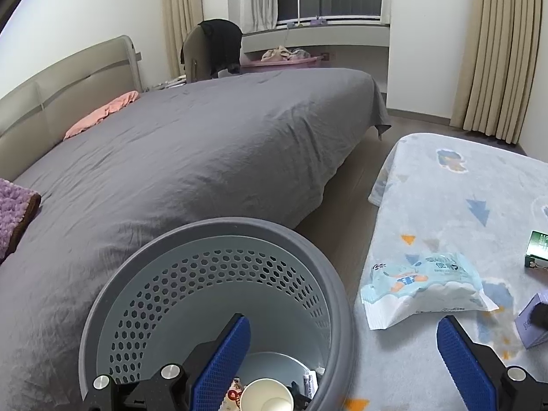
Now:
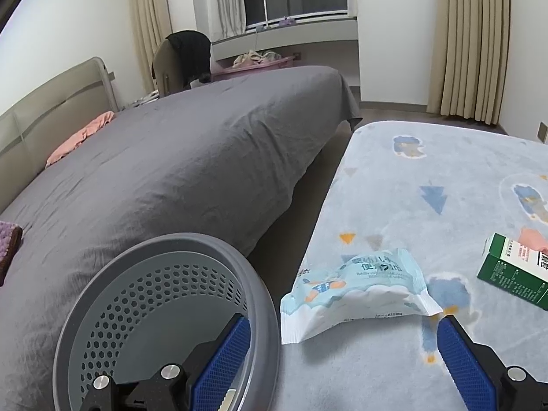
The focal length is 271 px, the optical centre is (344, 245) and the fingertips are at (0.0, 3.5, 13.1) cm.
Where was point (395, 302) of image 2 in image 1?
[463, 297]
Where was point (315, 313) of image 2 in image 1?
[402, 302]
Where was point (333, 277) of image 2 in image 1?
[411, 272]
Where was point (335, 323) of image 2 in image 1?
[410, 314]
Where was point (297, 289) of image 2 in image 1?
[378, 280]
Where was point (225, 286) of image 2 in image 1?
[280, 275]
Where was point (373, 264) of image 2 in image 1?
[445, 264]
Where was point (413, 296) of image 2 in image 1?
[477, 293]
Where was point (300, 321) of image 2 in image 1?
[385, 309]
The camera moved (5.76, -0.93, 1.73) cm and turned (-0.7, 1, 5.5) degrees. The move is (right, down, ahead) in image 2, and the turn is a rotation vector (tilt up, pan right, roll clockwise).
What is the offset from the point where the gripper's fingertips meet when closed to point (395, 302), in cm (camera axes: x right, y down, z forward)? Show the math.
In image 1: (463, 297)
Lens distortion: too large to triangulate
Estimated depth ≈ 17.6 cm
Right of the camera = (x - centre x) * depth / focal length = (395 - 344) * 17.6 / 271 = 3.3 cm
Down from the camera = (y - centre y) * depth / focal length = (302 - 245) * 17.6 / 271 = 3.7 cm
Offset = (right, down, depth) - fingertips = (3.3, 3.7, 17.6) - (0.0, 3.5, 13.1) = (3.3, 0.2, 4.5) cm
Is that point where the fingertips would close? no
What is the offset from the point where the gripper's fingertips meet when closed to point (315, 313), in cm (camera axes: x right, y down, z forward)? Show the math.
In image 1: (402, 302)
Lens distortion: small
Without the rotation = (402, 302) rotated by (0.7, -1, -5.5) degrees = (402, 293)
Disparity in x = 402 - 315 = 87 px
Pixels from centre = 402 - 344 = 58 px
Depth = (focal length * move right - pixels from centre * move ahead) / disparity = (271 * 5.76 - 58 * 1.73) / 87 = (1560.96 - 100.34) / 87 = 1460.62 / 87 = 16.8 cm
Right of the camera ≈ -1.9 cm
Down from the camera ≈ 4.4 cm
Offset = (right, down, depth) - fingertips = (-1.9, 4.4, 16.8) - (0.0, 3.5, 13.1) = (-1.9, 0.9, 3.7) cm
Is that point where the fingertips would close? no
